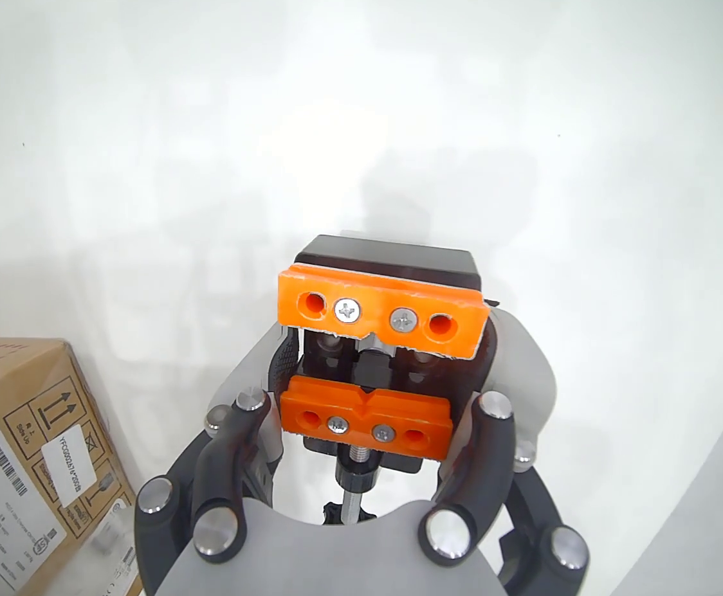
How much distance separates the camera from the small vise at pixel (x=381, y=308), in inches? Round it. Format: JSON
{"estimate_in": 3}
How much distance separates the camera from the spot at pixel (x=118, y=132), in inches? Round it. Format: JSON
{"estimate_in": 6}
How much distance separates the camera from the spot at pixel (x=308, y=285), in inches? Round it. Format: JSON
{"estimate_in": 3}
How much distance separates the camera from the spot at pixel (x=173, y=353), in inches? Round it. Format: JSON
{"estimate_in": 8}
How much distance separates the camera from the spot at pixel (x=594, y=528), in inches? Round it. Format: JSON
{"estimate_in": 8}
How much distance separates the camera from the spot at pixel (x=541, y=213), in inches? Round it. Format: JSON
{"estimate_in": 6}
